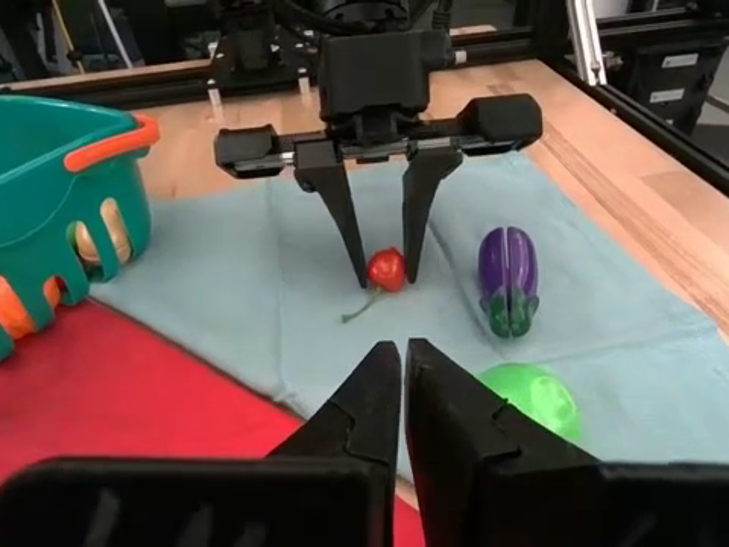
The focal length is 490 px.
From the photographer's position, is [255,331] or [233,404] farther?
[255,331]

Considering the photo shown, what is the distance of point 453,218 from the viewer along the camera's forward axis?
1.168ft

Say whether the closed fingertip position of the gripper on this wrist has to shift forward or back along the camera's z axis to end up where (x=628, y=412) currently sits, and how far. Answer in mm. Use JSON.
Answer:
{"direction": "forward", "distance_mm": 114}

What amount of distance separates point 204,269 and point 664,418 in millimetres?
273

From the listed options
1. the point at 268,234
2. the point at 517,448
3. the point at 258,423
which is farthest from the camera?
the point at 268,234

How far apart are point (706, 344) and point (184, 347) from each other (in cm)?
27.6

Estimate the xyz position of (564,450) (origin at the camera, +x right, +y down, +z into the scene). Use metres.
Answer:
(0.025, 0.022, 0.062)

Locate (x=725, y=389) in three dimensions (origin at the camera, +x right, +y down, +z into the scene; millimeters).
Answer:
(169, 55, 230)

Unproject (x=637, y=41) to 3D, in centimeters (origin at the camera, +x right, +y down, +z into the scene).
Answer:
(33.7, -28.7, 61.3)

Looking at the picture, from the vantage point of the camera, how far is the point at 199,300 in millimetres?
303

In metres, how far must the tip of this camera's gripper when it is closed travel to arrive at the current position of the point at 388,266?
0.184

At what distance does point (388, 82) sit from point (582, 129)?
299 mm

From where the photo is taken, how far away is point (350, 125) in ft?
0.918

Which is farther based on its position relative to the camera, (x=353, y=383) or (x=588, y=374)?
(x=588, y=374)

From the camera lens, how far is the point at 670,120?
2.228 ft

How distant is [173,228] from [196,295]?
3.46 inches

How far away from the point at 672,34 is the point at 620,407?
589 mm

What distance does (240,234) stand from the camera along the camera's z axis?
356mm

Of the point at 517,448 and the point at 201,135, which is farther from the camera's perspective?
the point at 201,135

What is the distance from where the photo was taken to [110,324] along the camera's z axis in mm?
290

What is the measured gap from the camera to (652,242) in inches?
12.79

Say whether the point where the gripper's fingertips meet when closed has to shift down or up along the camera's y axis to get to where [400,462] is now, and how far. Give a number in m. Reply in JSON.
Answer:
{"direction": "down", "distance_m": 0.060}

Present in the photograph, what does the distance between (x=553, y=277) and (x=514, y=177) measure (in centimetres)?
12.2

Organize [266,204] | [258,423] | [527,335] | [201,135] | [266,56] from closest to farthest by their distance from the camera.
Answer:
1. [258,423]
2. [527,335]
3. [266,204]
4. [201,135]
5. [266,56]

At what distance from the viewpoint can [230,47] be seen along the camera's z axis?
60.3 centimetres

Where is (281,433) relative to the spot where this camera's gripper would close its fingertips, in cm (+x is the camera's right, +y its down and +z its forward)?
(-4.6, 5.3, 11.4)

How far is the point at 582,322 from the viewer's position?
0.269m
